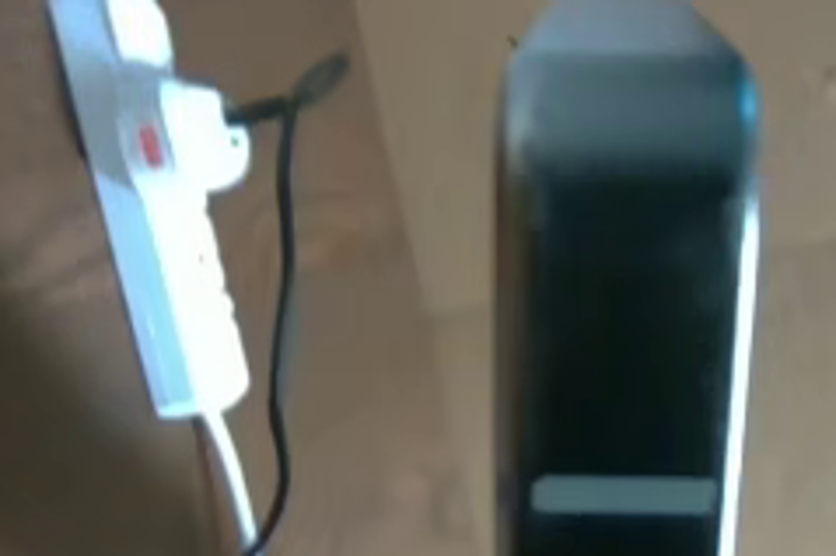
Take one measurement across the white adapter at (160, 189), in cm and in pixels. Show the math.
True size ≈ 6.8 cm
Edge pixels: (102, 205), (248, 167)
Size in pixels = √((248 - 102)² + (205 - 167)²) = 151 px
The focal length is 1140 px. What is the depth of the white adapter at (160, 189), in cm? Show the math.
Depth = focal length · true size / size in pixels = 1140 · 6.8 / 151 = 51.3 cm
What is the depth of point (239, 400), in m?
0.62
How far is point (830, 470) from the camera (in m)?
0.93
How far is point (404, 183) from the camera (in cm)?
96.0
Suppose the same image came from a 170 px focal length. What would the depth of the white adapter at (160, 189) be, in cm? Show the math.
Depth = focal length · true size / size in pixels = 170 · 6.8 / 151 = 7.7 cm
